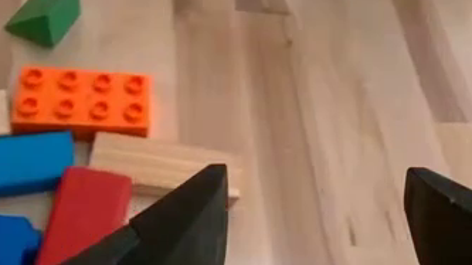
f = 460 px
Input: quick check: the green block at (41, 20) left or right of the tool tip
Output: Left.
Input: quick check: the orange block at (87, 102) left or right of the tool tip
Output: Left.
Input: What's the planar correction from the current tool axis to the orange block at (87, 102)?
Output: Left by 105 millimetres, down by 23 millimetres.
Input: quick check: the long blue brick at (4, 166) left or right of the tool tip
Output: Left.
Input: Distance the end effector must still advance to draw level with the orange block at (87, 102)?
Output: 118 millimetres.
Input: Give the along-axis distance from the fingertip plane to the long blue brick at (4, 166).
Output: 88 millimetres.
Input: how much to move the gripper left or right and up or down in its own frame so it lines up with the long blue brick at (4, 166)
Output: Left by 134 millimetres, down by 42 millimetres.
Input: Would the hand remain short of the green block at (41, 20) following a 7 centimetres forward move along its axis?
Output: Yep.
